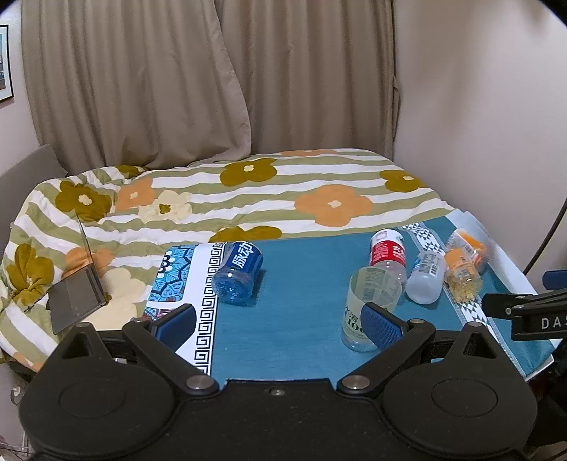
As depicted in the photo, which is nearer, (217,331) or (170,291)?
(217,331)

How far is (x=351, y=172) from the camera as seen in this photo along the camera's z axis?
1119 mm

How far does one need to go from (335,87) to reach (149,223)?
1.175m

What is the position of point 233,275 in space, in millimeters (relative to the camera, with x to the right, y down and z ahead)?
(-64, 41, 369)

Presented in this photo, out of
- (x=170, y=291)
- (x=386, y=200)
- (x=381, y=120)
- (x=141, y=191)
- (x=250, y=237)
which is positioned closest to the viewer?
(x=170, y=291)

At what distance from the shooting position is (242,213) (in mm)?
926

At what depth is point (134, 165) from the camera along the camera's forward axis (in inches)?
54.82

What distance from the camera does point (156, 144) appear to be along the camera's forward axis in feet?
4.410

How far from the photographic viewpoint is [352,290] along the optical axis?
29.0 centimetres

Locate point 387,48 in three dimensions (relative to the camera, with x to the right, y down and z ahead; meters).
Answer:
(0.596, -1.079, 1.052)

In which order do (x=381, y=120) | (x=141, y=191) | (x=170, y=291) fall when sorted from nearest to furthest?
(x=170, y=291) < (x=141, y=191) < (x=381, y=120)

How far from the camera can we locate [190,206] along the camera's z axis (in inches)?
39.64

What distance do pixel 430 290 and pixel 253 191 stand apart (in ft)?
2.654

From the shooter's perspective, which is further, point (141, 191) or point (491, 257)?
point (141, 191)

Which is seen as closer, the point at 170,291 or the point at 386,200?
the point at 170,291

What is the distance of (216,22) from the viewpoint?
88.8 cm

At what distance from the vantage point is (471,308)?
346 millimetres

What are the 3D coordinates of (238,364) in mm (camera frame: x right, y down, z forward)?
(-52, 154, 320)

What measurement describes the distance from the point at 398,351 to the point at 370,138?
1625mm

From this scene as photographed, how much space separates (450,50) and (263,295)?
48.05 inches

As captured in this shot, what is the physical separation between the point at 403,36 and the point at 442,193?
34.24 inches

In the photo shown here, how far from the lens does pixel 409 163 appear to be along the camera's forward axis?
50.38 inches

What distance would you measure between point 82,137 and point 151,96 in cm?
49.5
